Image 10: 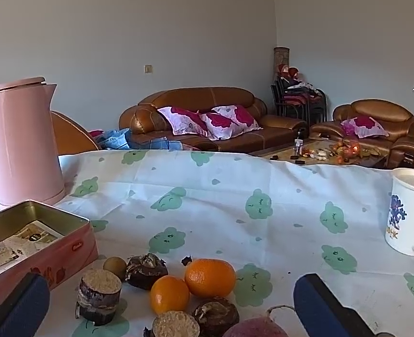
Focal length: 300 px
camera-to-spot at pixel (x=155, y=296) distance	23cm
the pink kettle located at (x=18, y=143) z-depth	42cm
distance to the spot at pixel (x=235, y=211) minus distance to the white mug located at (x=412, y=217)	14cm
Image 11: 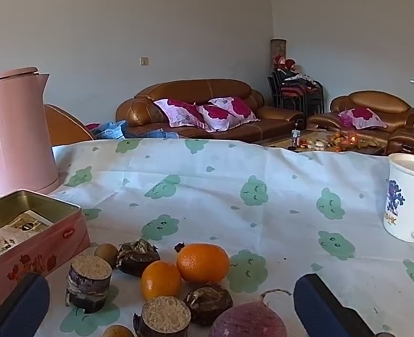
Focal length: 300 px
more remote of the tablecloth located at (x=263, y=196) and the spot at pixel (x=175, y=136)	the spot at pixel (x=175, y=136)
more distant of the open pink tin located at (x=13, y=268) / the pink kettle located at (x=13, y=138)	the pink kettle
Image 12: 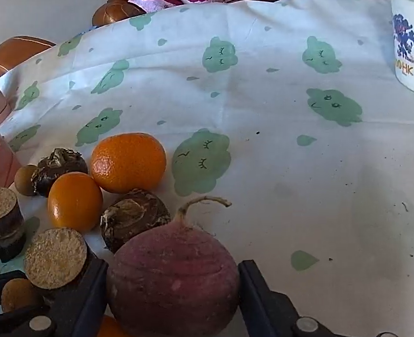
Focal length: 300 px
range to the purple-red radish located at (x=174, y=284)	9cm
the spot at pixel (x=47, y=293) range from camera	11cm
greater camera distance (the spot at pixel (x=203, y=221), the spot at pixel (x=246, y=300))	the spot at pixel (x=203, y=221)
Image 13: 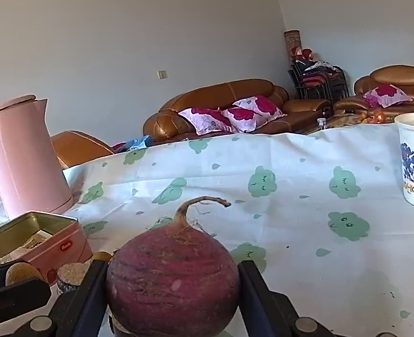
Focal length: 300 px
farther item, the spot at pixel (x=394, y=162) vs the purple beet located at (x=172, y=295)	the spot at pixel (x=394, y=162)
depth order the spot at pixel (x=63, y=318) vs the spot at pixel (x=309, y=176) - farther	the spot at pixel (x=309, y=176)
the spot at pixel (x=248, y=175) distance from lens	45cm
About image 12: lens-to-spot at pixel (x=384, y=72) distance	27cm
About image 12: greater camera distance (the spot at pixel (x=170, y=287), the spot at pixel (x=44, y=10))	the spot at pixel (x=44, y=10)
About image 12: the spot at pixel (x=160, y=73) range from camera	33cm
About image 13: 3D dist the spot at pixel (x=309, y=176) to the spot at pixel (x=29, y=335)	40cm
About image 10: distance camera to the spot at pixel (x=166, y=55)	315cm
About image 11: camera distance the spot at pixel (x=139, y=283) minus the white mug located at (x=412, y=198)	-4cm
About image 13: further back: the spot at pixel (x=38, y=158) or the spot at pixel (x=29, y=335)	the spot at pixel (x=38, y=158)
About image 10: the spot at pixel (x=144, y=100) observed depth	296cm
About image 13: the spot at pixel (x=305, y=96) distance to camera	394cm
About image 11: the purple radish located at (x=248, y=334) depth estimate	16cm
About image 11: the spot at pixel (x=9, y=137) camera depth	41cm
